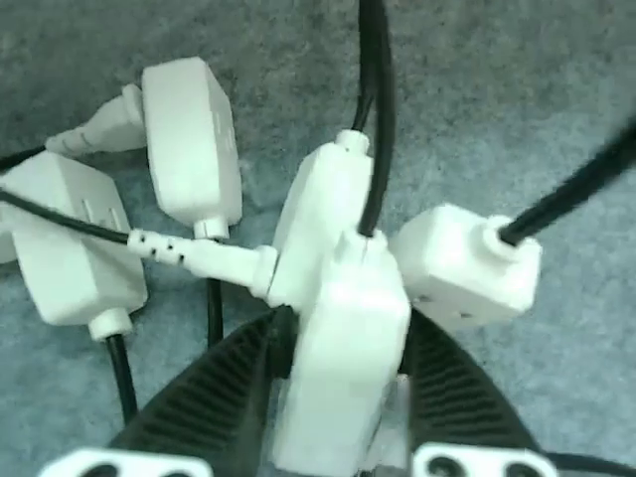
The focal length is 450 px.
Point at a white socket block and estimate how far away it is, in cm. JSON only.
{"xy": [193, 156], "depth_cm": 15.6}
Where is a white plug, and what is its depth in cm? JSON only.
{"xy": [84, 280], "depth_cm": 15.2}
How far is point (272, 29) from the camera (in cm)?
19.8
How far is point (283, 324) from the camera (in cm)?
11.8
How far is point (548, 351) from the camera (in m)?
0.16
